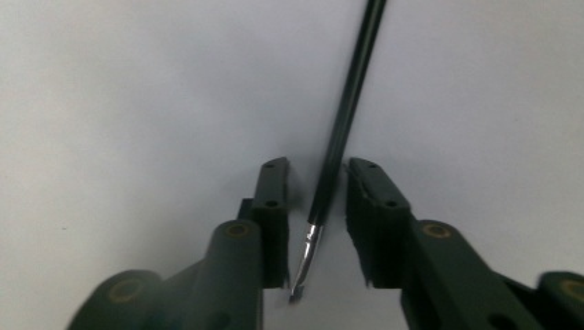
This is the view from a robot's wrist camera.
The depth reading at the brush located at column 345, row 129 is 0.099 m.
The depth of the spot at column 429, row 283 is 0.056 m.
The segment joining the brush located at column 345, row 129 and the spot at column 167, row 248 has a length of 0.080 m.
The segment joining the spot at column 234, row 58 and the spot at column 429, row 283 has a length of 0.084 m.
